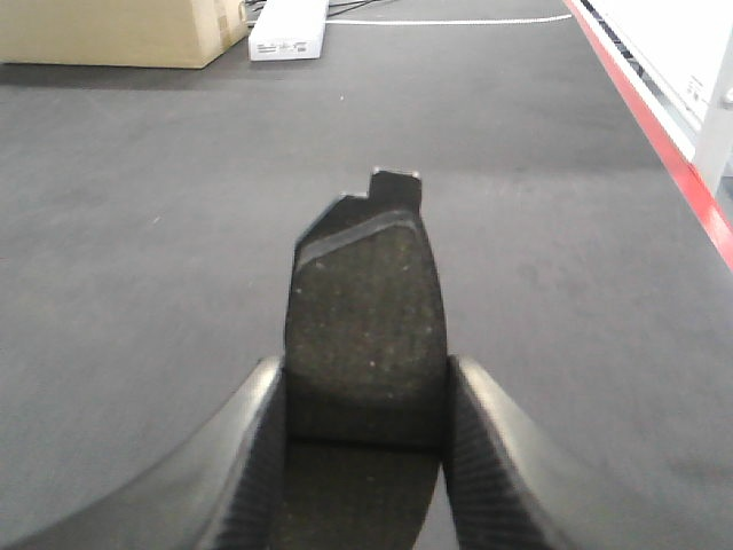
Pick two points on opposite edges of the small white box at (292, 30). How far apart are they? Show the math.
True size ≈ 13.9 cm
Endpoints: (252, 30), (323, 30)
Size in the image = 323 - 252 = 71 px
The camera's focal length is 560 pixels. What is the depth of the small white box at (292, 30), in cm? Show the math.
Distance = focal length * true size / size in the image = 560 * 13.9 / 71 = 109.6 cm
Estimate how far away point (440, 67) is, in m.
1.02
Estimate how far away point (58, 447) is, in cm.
40.2
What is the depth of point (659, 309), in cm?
48.8
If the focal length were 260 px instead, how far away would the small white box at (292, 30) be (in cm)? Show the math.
Distance = focal length * true size / size in the image = 260 * 13.9 / 71 = 50.9 cm
